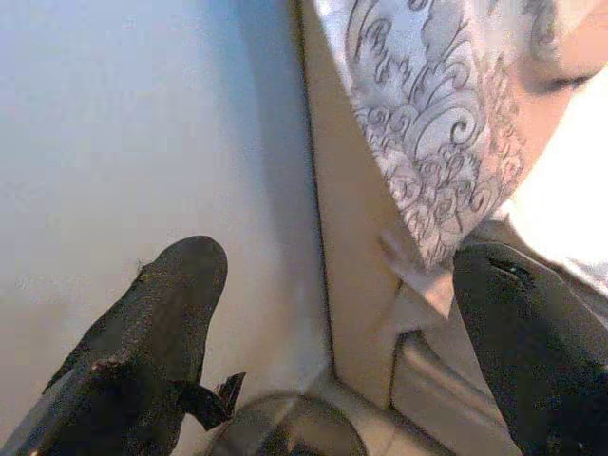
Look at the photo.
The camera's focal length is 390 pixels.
**Less than 60 centimetres between the lens and pixel (466,49)? True or false?**
true

**Depth-wise, which is further back, pixel (525,212) or pixel (161,416)?**
pixel (525,212)

**From where this photo was taken, how far away is pixel (155,26)?**
27.7 centimetres

**What is the distance between the camera and pixel (443,204)?**
34.9 centimetres

